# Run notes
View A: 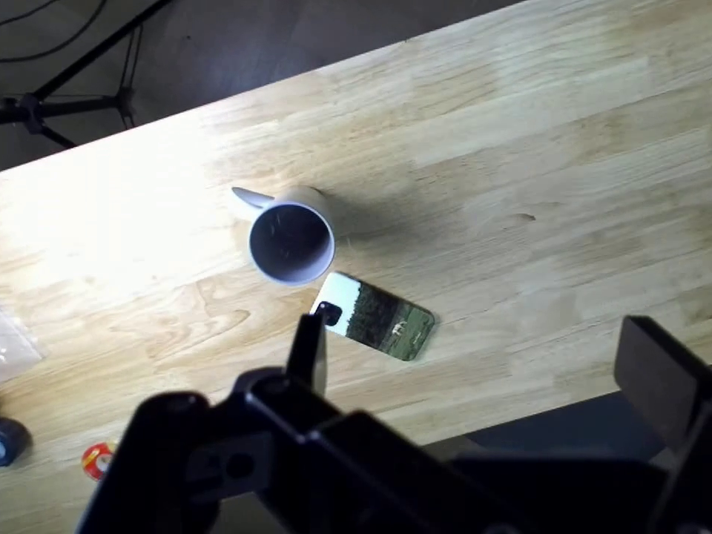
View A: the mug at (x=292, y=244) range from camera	64.3 centimeters
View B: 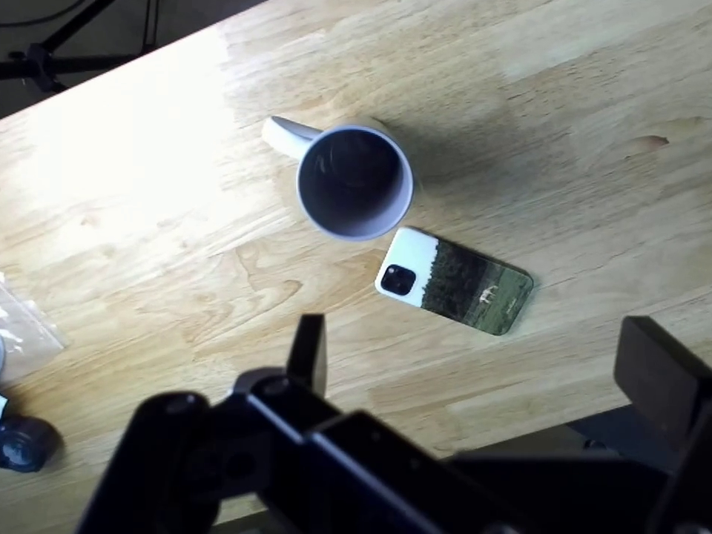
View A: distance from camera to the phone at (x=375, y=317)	68.5 centimeters
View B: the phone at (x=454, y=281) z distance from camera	54.3 centimeters
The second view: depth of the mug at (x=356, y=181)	51.4 centimeters
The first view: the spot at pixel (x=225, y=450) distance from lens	11.2 centimeters
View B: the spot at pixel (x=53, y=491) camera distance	67.8 centimeters
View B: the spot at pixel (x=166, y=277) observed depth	56.3 centimeters
